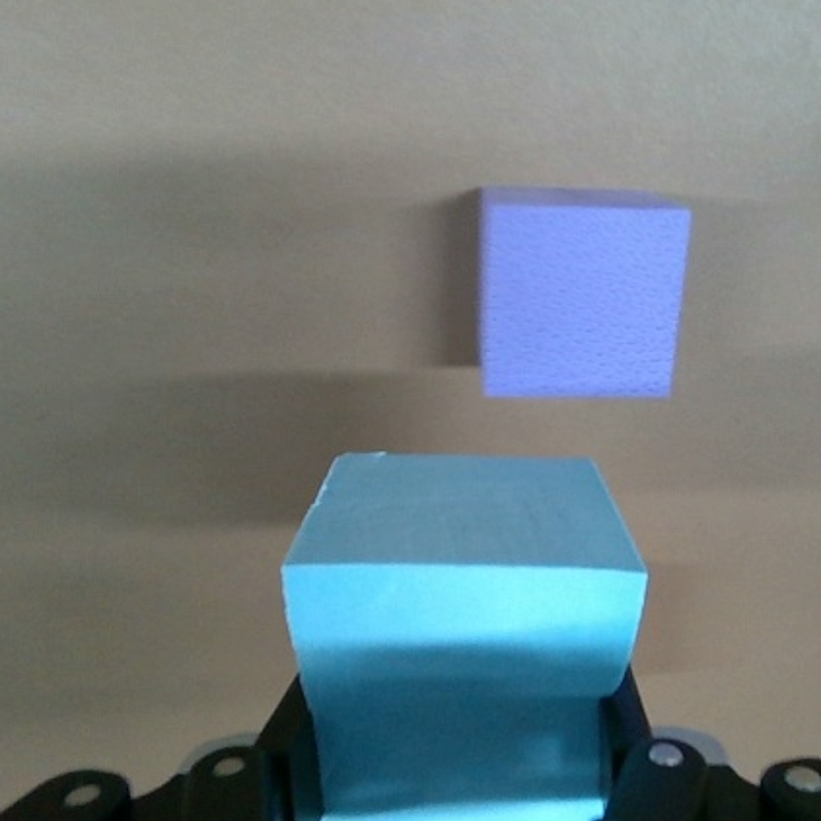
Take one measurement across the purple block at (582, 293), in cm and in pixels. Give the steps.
Actual size ≈ 5.9 cm
Edges: (481, 292), (681, 295)
Apparent size = √((681 − 481)² + (295 − 292)²) = 200 px
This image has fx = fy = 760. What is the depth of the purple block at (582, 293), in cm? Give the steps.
Distance = focal length × actual size ÷ apparent size = 760 × 5.9 ÷ 200 = 22.4 cm
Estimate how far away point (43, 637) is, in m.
0.326
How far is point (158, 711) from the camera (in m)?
0.346
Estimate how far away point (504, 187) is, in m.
0.262
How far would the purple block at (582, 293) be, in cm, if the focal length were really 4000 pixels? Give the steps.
Distance = focal length × actual size ÷ apparent size = 4000 × 5.9 ÷ 200 = 118.0 cm
